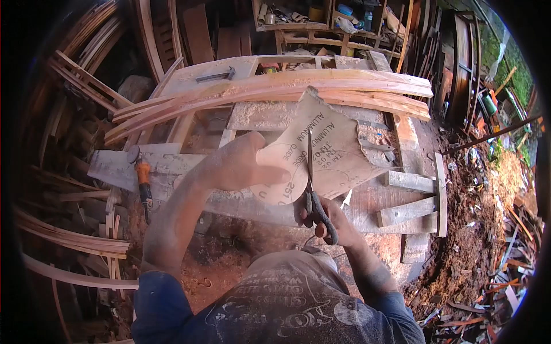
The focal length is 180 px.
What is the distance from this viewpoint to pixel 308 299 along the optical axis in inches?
9.54

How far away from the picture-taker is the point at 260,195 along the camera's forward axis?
238 millimetres

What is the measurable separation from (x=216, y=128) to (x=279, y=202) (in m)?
1.811

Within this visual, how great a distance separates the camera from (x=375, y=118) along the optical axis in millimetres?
705

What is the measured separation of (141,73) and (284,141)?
301.3 cm

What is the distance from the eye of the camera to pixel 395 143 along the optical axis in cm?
64.9

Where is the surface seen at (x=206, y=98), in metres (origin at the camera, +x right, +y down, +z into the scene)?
(-0.339, -0.360, 0.698)

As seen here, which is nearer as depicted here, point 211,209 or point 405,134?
point 211,209

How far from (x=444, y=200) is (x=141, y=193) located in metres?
1.211

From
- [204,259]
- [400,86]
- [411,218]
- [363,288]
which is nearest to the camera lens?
[363,288]

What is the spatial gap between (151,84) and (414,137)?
2.953 m

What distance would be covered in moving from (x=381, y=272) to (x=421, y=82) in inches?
36.24

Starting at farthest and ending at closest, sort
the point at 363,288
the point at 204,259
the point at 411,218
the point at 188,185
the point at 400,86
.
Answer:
the point at 204,259, the point at 400,86, the point at 411,218, the point at 363,288, the point at 188,185

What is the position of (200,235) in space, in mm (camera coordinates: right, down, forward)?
(-674, 490, 1318)

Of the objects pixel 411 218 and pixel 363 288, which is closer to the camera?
pixel 363 288

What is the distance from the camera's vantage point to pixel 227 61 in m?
0.970

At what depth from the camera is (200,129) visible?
1.690 meters

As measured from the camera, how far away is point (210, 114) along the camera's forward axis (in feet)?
5.535

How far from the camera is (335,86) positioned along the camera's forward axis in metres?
0.655

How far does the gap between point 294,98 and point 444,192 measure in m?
0.734

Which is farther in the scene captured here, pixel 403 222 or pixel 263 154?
pixel 403 222

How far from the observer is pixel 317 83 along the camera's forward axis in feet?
2.124

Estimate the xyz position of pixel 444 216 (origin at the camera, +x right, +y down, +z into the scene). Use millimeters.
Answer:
(620, 147, 436)
